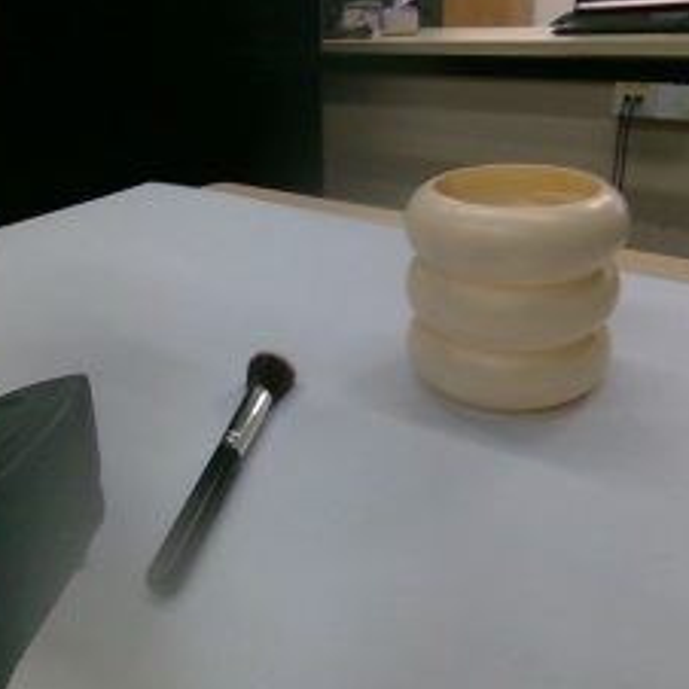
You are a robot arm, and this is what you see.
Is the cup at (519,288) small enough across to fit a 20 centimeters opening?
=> yes
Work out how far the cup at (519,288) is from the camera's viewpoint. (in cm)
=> It's 28.7 centimeters away.
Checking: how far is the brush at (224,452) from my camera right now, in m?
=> I'd say 0.286 meters.
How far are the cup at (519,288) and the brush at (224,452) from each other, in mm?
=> The distance is about 146 millimeters.
